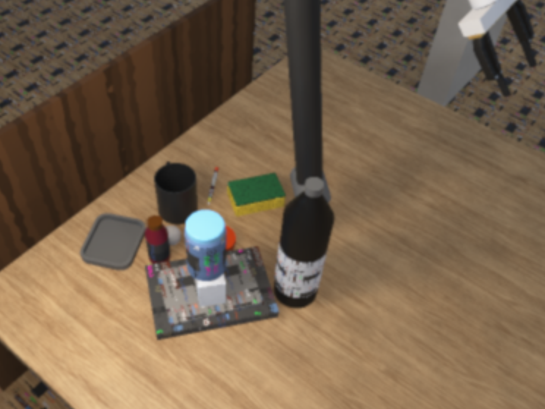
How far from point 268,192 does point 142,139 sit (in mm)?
550

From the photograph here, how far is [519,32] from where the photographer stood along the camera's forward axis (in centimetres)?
104.5

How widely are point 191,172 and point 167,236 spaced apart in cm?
16.9

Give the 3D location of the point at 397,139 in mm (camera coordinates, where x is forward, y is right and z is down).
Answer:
(1493, 309, -158)

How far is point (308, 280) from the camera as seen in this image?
3.532 feet

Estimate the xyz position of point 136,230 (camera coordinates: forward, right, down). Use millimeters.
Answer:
(1244, -295, 57)

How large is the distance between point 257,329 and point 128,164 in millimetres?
770

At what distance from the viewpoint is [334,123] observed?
151.9cm

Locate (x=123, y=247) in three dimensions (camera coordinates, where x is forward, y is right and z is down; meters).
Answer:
(1.213, -0.316, 0.090)

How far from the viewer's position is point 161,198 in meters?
1.215

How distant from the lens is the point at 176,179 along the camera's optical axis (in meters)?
1.284

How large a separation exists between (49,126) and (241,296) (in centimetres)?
63.1

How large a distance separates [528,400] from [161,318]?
2.235ft

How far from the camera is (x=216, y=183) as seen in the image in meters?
1.355

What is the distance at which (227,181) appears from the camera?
1363mm

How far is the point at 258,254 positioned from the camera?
47.37 inches

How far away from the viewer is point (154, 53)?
5.031ft
